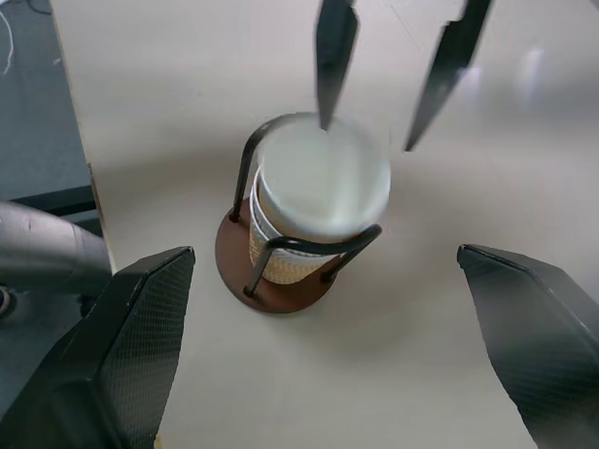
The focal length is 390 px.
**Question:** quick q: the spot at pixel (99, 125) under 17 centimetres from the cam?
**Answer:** No.

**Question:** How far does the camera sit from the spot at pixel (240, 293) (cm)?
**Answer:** ~29.6 centimetres.

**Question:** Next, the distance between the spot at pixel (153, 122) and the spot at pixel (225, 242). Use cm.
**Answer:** ~13.5 centimetres.

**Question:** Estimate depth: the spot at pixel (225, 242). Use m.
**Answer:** ~0.310 metres.

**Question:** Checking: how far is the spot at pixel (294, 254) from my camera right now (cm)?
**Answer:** ~21.3 centimetres.

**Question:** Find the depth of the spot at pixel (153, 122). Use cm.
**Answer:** ~34.6 centimetres.

